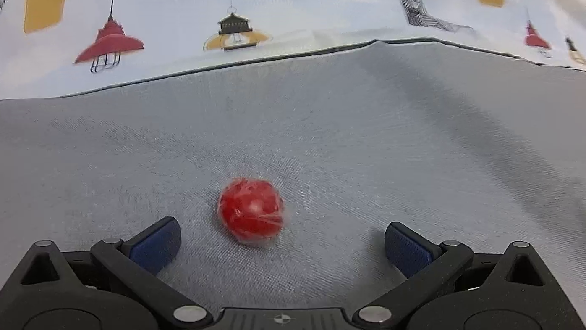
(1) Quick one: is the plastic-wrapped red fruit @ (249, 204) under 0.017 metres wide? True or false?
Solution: False.
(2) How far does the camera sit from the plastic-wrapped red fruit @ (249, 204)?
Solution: 13.6 centimetres.
